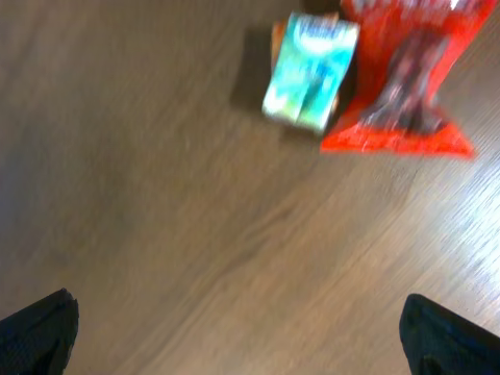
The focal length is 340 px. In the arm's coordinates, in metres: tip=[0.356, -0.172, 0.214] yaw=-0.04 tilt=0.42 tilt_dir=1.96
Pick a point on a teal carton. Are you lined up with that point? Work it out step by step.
Teal carton: at (320, 38)
Going straight down, the gripper lands at: (282, 212)
Error right in the picture ~ 0.028 m
Error up in the picture ~ 0.138 m
Picture right, in the arm's axes = (cos(yaw), sin(yaw)) = (cos(-0.04), sin(-0.04)) = (0.999, -0.040)
Picture up, in the arm's axes = (-sin(yaw), cos(yaw)) = (0.040, 0.999)
Move = error right * picture right + error up * picture up = 0.028 * (0.999, -0.040) + 0.138 * (0.040, 0.999) = (0.033, 0.137) m
Goal = tip + move = (0.356, -0.172) + (0.033, 0.137) = (0.389, -0.035) m
Length of the move = sqrt(0.033**2 + 0.137**2) = 0.141 m
Lined up (within 0.02 m)? 0.141 >= 0.02, so no
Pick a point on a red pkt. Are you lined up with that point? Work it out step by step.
Red pkt: at (418, 35)
Going straight down, the gripper lands at: (282, 212)
Error right in the picture ~ 0.098 m
Error up in the picture ~ 0.137 m
Picture right, in the arm's axes = (cos(yaw), sin(yaw)) = (cos(-0.04), sin(-0.04)) = (0.999, -0.040)
Picture up, in the arm's axes = (-sin(yaw), cos(yaw)) = (0.040, 0.999)
Move = error right * picture right + error up * picture up = 0.098 * (0.999, -0.040) + 0.137 * (0.040, 0.999) = (0.103, 0.133) m
Goal = tip + move = (0.356, -0.172) + (0.103, 0.133) = (0.459, -0.039) m
Length of the move = sqrt(0.103**2 + 0.133**2) = 0.168 m
Lined up (within 0.02 m)? 0.168 >= 0.02, so no
